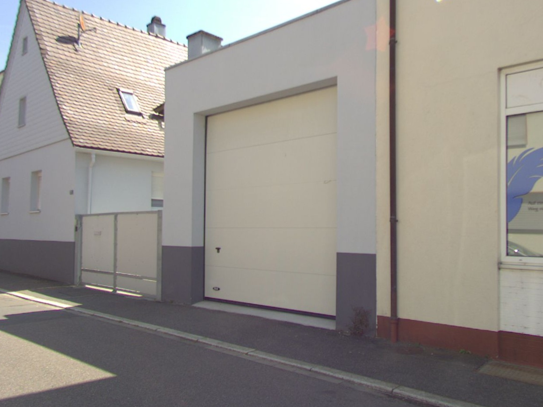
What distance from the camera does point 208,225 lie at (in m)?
9.24

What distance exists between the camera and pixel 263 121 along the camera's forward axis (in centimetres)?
845

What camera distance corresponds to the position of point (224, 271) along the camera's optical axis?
348 inches

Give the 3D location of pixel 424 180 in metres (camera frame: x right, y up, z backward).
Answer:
(1.97, 0.29, -6.01)

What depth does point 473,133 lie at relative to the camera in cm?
561

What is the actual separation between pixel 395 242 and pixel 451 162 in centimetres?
124

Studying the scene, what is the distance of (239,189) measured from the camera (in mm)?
8687

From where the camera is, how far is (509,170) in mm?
5403

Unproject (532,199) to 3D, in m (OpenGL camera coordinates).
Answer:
(2.96, 0.04, -5.28)

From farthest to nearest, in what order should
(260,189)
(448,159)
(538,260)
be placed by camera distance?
(260,189) → (448,159) → (538,260)

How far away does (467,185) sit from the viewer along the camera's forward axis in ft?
18.5

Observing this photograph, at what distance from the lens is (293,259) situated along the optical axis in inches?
306

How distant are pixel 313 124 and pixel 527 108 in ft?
10.6

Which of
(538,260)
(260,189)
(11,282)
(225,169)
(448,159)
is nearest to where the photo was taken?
(538,260)

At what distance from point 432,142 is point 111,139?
10382mm

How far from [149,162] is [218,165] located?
565 cm

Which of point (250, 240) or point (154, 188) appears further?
point (154, 188)

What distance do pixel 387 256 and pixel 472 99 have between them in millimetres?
2190

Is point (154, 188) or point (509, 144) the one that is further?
point (154, 188)

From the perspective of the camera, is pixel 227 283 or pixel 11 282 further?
pixel 11 282

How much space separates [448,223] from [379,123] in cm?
166

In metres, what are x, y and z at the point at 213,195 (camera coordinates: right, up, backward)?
(-1.13, 0.16, -9.20)

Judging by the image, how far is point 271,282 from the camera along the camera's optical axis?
8.07 meters
